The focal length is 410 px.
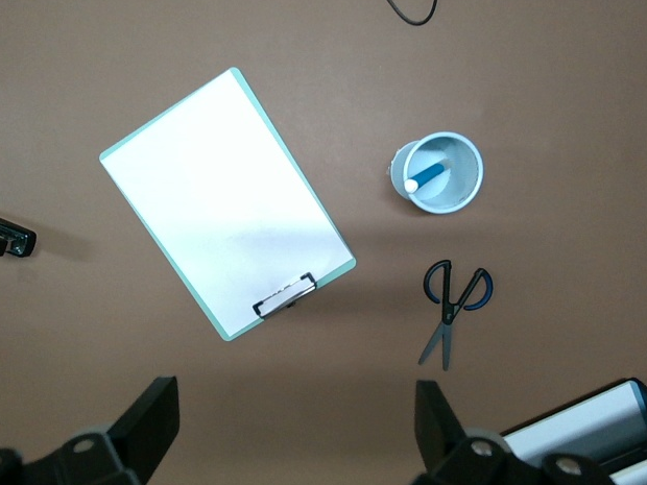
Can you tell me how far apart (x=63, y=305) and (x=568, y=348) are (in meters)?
0.73

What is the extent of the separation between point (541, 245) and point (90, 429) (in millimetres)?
714

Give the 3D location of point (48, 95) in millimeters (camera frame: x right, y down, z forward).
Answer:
(-360, -193, 527)

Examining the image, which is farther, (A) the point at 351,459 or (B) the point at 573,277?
(A) the point at 351,459

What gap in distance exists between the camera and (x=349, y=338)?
0.58 m

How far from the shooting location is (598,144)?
1.760 ft

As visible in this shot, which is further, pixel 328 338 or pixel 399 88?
pixel 328 338

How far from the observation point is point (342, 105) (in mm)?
530

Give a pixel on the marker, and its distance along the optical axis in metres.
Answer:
[429,178], 0.519 metres

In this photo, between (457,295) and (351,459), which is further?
(351,459)

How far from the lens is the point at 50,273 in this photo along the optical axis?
0.57 meters

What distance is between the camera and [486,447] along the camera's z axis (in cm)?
10.3

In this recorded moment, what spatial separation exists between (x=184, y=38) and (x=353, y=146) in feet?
0.85

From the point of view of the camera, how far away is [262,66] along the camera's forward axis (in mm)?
522

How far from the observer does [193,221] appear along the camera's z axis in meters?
0.55

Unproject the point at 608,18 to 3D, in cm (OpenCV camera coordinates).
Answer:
(36.7, -28.9, 51.2)

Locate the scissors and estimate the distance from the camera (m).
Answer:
(448, 313), 0.570 m

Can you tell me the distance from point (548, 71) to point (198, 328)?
59.0cm

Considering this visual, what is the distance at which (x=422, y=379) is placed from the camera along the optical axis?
0.59 meters

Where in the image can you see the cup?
(477,185)
